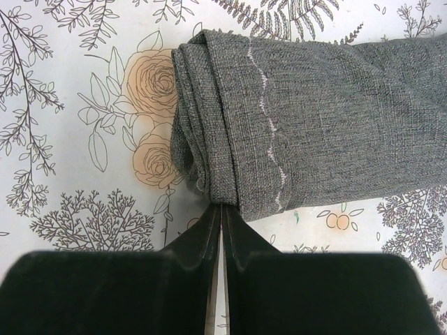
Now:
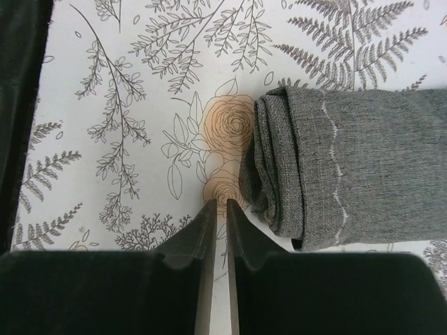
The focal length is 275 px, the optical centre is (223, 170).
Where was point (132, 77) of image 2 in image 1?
[33, 31]
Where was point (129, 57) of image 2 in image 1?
[26, 7]
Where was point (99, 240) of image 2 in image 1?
[9, 228]
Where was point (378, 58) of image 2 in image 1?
[314, 6]
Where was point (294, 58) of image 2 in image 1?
[224, 7]
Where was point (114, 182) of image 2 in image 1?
[22, 157]
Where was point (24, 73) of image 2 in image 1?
out of view
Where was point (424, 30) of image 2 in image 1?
out of view
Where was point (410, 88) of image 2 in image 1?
[348, 37]
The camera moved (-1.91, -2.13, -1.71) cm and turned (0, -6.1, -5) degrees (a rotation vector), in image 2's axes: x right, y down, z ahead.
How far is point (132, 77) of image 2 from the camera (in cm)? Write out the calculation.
In image 1: (33, 31)
Lens distortion: small
Without the rotation = (33, 31) rotated by (0, 6.1, 5) degrees = (85, 26)
Disparity in y = 26 - 77 = -51 px
Pixels from centre = 26 - 170 = -144 px
Depth = (focal length · move down - pixels from centre · move ahead) / disparity = (275 · (-2.13) - (-144) · (-1.71)) / (-51) = (-585.75 - 246.24) / (-51) = -831.99 / (-51) = 16.3 cm
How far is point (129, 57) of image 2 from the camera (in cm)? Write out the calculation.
In image 1: (26, 7)
Lens distortion: small
Without the rotation = (26, 7) rotated by (0, 6.1, 5) degrees = (81, 3)
Disparity in y = 3 - 57 = -54 px
Pixels from centre = 3 - 170 = -167 px
Depth = (focal length · move down - pixels from centre · move ahead) / disparity = (275 · (-2.13) - (-167) · (-1.71)) / (-54) = (-585.75 - 285.57) / (-54) = -871.32 / (-54) = 16.1 cm
